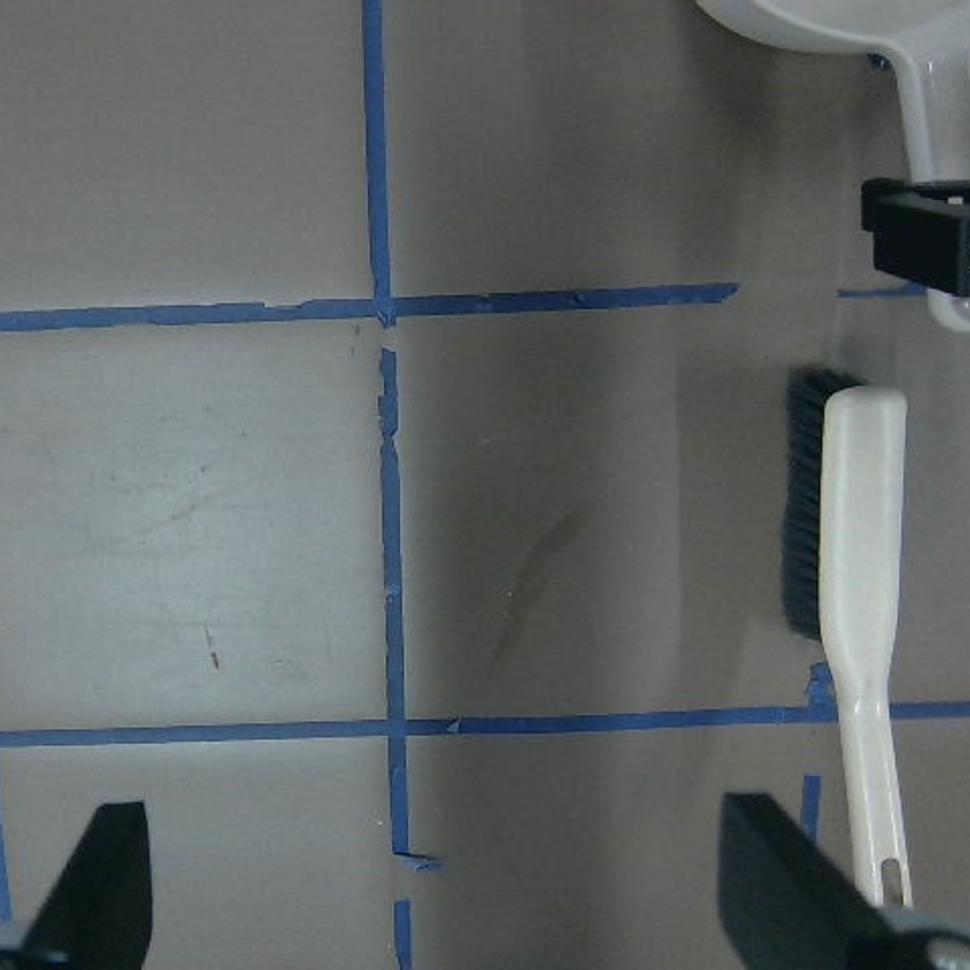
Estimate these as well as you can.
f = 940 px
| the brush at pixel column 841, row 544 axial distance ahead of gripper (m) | 0.30 |
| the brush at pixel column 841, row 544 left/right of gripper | right |
